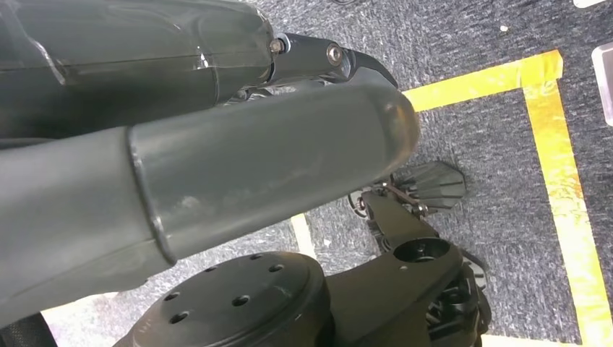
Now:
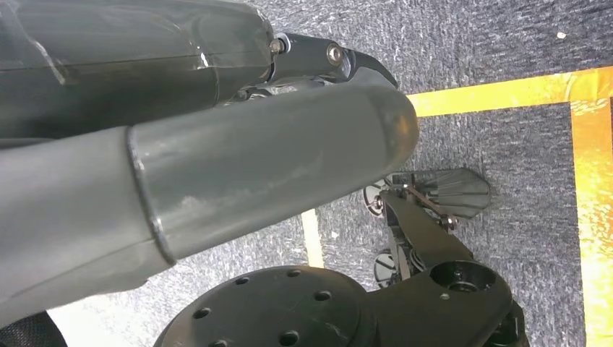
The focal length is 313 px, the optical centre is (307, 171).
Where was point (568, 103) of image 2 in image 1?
[521, 88]
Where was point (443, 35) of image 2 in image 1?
[400, 40]
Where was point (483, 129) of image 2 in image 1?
[450, 122]
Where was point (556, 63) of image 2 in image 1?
[504, 53]
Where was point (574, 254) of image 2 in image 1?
[550, 230]
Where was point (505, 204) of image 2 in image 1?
[481, 190]
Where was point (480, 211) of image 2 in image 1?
[458, 200]
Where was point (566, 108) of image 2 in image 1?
[520, 94]
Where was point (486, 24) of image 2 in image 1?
[437, 26]
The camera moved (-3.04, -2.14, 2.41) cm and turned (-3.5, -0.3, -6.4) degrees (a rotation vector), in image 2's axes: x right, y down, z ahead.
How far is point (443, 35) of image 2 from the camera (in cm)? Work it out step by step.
Match in image 1: (400, 40)
Lens distortion: small
Corrected for the turn = (400, 40) rotated by (3.5, 0.3, 6.4) degrees = (420, 28)
Disparity in x = 420 − 443 = -23 px
Pixels from centre = 420 − 307 = 113 px
Depth = (focal length × move right − pixels from centre × move ahead) ÷ disparity = (313 × (-3.04) − 113 × 2.41) ÷ (-23) = (-951.52 − 272.33) ÷ (-23) = -1223.85 ÷ (-23) = 53.2 cm
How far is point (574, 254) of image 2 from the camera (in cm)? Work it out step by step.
Match in image 1: (550, 230)
Lens distortion: small
Corrected for the turn = (550, 230) rotated by (3.5, 0.3, 6.4) degrees = (543, 237)
Disparity in x = 543 − 574 = -31 px
Pixels from centre = 543 − 307 = 236 px
Depth = (focal length × move right − pixels from centre × move ahead) ÷ disparity = (313 × (-3.04) − 236 × 2.41) ÷ (-31) = (-951.52 − 568.76) ÷ (-31) = -1520.28 ÷ (-31) = 49.0 cm
